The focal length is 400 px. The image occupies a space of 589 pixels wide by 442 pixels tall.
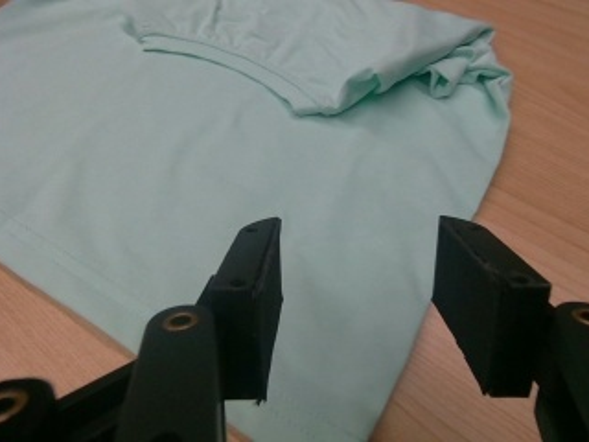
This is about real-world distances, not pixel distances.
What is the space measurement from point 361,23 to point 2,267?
0.259 meters

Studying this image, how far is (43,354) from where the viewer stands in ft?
0.527

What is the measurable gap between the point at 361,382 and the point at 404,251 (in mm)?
60

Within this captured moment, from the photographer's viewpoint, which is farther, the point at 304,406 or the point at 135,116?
the point at 135,116

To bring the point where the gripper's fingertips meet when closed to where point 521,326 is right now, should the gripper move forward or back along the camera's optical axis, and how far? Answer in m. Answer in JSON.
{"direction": "back", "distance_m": 0.043}

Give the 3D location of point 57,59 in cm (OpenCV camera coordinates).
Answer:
(-15.4, -10.5, 27.0)

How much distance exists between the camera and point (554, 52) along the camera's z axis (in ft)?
0.871

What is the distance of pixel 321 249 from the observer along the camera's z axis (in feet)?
0.592

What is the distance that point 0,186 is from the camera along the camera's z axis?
0.210 m

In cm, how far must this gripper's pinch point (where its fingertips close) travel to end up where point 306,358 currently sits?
6.4

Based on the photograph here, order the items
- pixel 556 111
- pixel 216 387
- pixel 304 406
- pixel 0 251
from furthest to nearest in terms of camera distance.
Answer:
pixel 556 111 > pixel 0 251 > pixel 304 406 > pixel 216 387

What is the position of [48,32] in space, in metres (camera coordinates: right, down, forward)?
(-0.171, -0.132, 0.289)

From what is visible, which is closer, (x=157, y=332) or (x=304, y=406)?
(x=157, y=332)

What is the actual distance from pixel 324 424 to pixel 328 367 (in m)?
0.020

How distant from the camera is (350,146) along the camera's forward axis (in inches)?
8.49

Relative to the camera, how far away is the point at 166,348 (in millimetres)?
64

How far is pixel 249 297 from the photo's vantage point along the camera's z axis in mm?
73

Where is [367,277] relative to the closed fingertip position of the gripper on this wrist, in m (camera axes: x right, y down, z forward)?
(0.015, 0.018, 0.060)

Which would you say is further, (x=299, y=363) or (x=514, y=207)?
(x=514, y=207)

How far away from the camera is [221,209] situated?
7.72 inches

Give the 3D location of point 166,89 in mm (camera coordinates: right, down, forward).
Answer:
(-78, -81, 250)

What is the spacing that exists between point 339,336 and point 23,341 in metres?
0.125

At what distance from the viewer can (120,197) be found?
203mm

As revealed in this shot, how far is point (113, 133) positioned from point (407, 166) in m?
0.163

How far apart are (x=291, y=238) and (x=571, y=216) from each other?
0.139 meters

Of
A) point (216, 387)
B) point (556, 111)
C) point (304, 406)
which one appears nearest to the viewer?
point (216, 387)

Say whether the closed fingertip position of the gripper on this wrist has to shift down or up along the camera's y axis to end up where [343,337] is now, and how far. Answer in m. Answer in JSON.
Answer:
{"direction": "down", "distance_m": 0.040}
